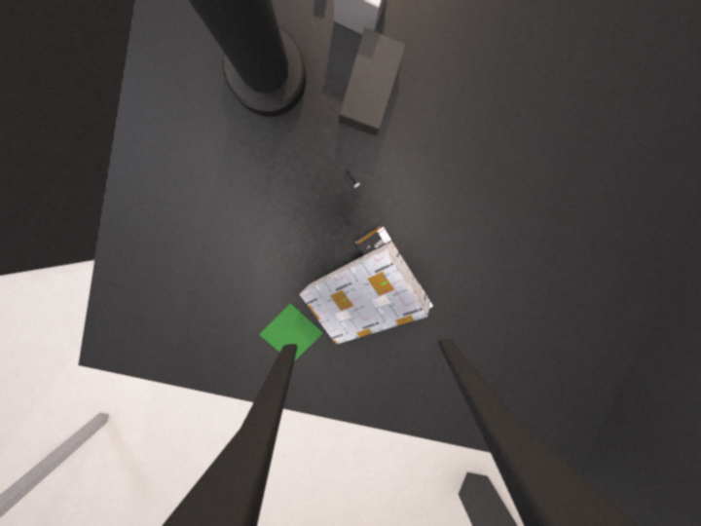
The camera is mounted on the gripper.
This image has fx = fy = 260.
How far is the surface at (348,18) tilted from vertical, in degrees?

0 degrees.

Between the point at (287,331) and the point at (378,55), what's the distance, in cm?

35 cm.

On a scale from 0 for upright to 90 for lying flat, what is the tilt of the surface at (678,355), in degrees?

0 degrees.

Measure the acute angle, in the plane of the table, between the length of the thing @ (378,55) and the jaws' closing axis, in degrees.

71 degrees.

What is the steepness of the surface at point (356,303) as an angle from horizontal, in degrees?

32 degrees.

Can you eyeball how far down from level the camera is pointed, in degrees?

80 degrees.

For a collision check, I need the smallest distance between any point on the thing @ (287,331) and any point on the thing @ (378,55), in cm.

24 cm.

